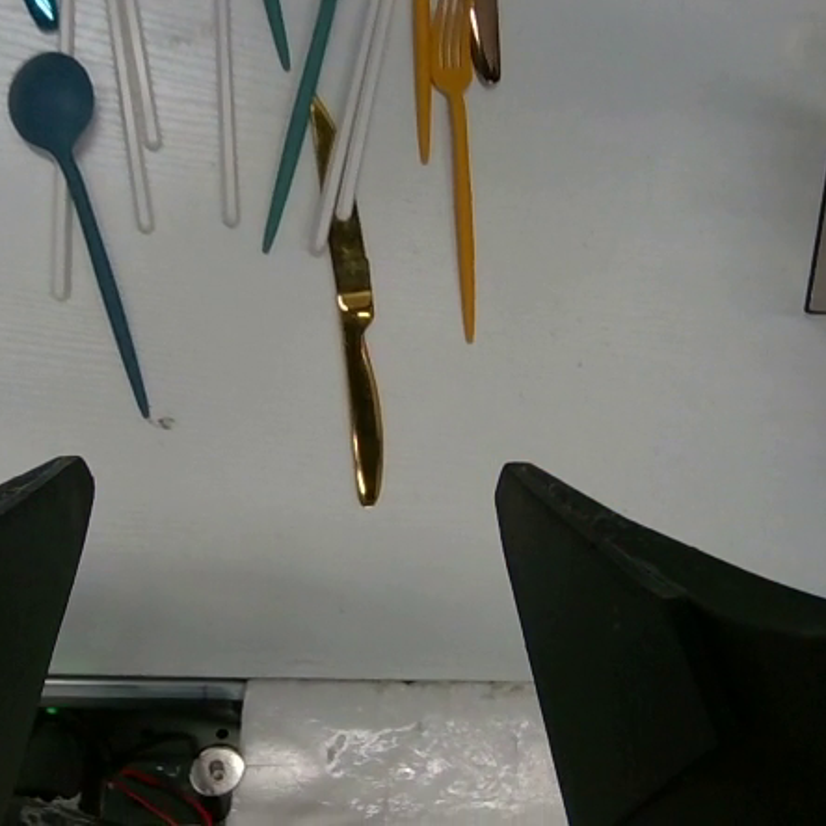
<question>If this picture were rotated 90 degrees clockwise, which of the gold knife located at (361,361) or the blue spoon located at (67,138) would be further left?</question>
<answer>the gold knife</answer>
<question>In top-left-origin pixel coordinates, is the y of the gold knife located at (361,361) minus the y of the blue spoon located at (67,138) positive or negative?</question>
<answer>positive</answer>
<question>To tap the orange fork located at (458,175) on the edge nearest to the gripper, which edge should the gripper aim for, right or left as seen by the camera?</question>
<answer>left</answer>
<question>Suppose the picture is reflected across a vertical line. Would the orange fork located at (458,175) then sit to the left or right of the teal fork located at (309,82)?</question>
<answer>left</answer>
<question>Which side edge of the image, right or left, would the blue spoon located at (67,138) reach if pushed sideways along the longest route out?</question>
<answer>right</answer>
